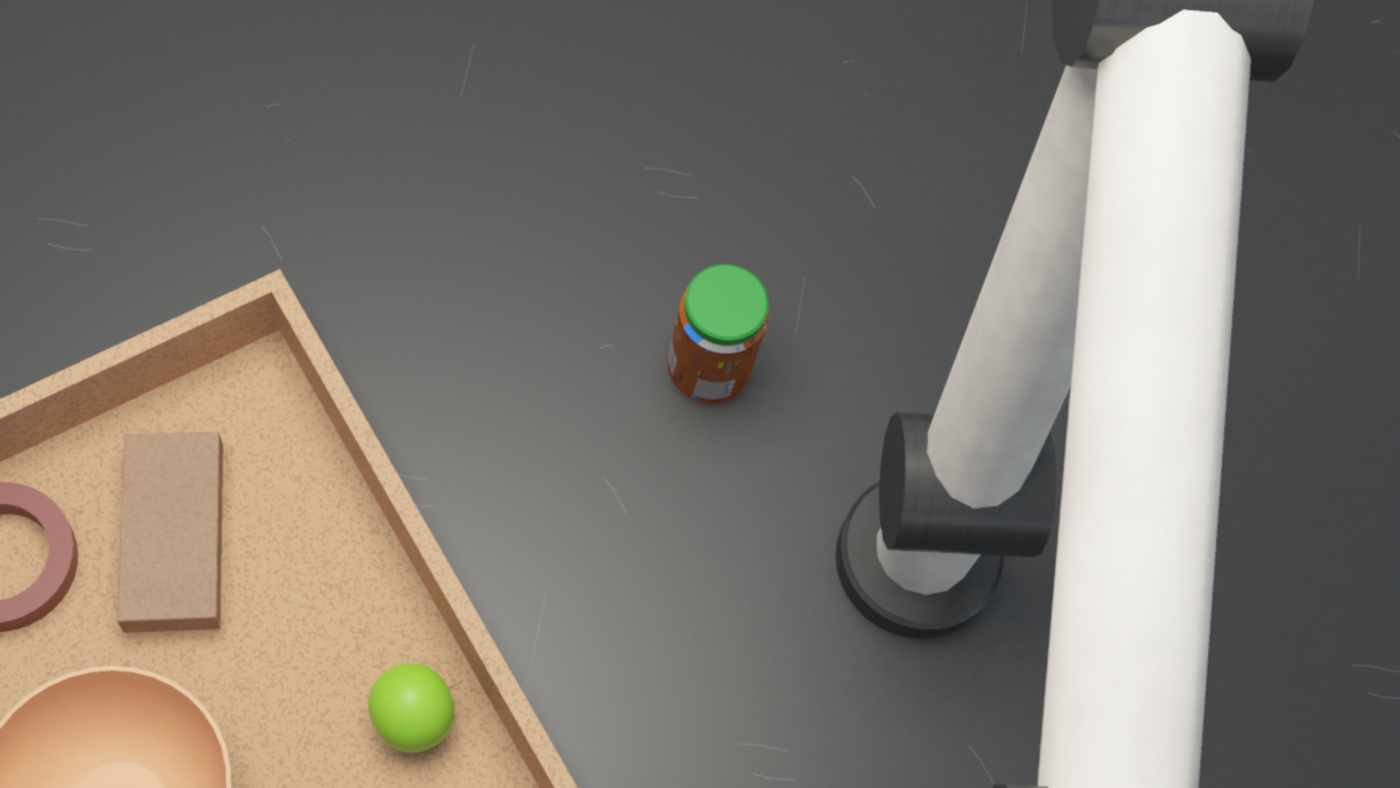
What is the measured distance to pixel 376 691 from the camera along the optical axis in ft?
4.869

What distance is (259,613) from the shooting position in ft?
5.088

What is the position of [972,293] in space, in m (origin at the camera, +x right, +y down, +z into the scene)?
(0.231, -0.085, 1.726)

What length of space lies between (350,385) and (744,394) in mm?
318

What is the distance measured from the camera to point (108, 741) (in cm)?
149.2

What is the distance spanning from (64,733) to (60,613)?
0.101 m

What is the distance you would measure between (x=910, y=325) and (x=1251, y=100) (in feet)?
1.312

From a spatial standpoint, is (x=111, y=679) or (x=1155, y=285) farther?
(x=111, y=679)

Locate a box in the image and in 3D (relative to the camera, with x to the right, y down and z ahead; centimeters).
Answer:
[171,532], at (-39.8, 10.4, 153.5)

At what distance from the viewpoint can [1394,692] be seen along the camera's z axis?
162.8 centimetres

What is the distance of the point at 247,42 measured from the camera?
5.724 ft

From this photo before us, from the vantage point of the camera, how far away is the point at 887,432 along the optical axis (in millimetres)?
1487

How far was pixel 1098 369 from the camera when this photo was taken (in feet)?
3.244

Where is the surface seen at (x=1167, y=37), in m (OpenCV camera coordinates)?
(0.230, -0.175, 1.002)

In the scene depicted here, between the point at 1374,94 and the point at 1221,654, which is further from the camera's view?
the point at 1374,94

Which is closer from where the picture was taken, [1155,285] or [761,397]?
[1155,285]

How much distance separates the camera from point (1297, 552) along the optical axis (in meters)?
1.666

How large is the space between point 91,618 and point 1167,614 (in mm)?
893
